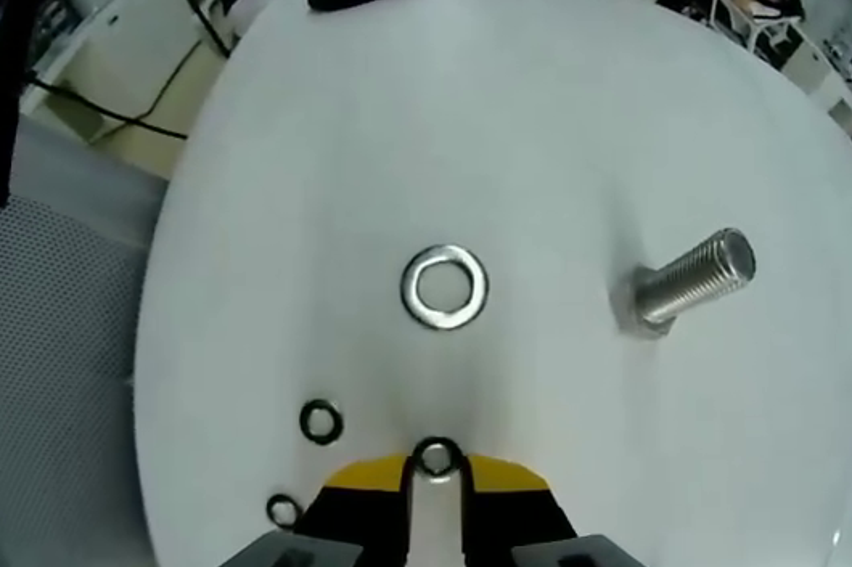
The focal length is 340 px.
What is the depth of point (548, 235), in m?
0.142
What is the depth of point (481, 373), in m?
0.129
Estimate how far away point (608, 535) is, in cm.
10.9
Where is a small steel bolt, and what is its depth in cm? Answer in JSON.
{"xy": [717, 269], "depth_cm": 7.3}
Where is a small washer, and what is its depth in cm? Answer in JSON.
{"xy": [441, 254], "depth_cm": 14.0}
